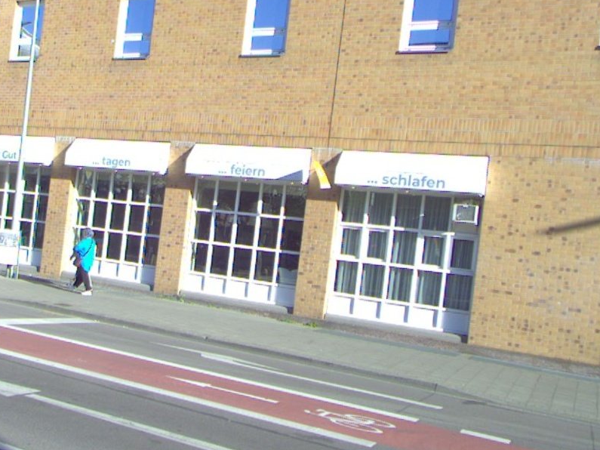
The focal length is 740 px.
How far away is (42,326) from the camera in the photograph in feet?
39.3

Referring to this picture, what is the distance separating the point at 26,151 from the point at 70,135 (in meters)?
1.38

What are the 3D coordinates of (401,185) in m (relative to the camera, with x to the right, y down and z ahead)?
(2.11, -0.81, 16.86)

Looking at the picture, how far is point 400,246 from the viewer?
17.6 metres

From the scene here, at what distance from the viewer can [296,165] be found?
17.8 metres

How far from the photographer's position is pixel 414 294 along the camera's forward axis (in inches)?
677

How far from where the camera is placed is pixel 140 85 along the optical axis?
19799 mm

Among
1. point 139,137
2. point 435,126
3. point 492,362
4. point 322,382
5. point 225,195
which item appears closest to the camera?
point 322,382

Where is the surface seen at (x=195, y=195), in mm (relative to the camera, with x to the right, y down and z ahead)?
(-2705, -750, 19209)

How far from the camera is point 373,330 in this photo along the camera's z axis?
17181mm

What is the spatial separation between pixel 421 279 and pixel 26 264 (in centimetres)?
1121

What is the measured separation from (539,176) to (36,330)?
34.4ft

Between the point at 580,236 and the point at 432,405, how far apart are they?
6999 mm

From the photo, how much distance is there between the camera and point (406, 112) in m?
17.4

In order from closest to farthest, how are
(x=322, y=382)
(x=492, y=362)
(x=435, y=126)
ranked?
(x=322, y=382), (x=492, y=362), (x=435, y=126)

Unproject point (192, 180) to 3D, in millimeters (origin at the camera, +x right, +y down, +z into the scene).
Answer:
(-2768, -1118, 19100)

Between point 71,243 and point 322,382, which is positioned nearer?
point 322,382

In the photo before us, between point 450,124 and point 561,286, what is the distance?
3.91m

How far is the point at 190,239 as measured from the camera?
62.9ft

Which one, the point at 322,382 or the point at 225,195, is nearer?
the point at 322,382

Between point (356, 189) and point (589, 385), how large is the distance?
6184 mm

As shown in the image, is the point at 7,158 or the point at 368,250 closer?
the point at 368,250

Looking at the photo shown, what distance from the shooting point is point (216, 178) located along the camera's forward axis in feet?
60.6
